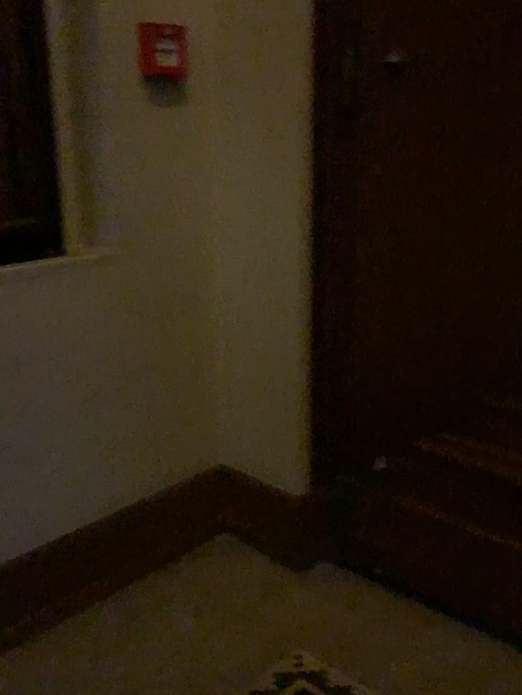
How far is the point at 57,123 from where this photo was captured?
188 cm

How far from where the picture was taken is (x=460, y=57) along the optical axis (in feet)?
5.74

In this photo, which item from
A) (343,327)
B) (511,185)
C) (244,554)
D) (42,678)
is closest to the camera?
(511,185)

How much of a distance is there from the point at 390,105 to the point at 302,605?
53.7 inches

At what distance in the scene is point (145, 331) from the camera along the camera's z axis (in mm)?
2195

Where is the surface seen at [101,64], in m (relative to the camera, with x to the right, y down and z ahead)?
(-0.42, -0.74, 1.98)

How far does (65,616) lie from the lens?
213cm

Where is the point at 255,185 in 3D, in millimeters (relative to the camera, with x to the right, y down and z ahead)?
(-17, -466, 2196)

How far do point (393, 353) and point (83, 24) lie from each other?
118 cm

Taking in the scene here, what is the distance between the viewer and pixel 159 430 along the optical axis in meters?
2.32

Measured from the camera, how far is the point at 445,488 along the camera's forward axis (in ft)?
6.75

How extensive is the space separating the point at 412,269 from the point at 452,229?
16 centimetres

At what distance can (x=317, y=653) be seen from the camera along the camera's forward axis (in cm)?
200

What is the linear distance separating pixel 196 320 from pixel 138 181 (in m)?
0.48

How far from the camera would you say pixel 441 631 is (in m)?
2.07

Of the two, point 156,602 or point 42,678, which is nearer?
point 42,678

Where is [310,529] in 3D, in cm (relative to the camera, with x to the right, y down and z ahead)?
(15, 54, 234)

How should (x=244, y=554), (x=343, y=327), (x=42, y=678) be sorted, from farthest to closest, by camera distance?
(x=244, y=554) → (x=343, y=327) → (x=42, y=678)

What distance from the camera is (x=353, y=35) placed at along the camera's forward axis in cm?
193

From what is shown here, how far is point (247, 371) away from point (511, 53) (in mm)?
1181

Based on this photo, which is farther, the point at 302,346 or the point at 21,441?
the point at 302,346

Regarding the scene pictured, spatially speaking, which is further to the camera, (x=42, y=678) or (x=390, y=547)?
(x=390, y=547)

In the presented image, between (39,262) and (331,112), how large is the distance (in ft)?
2.79
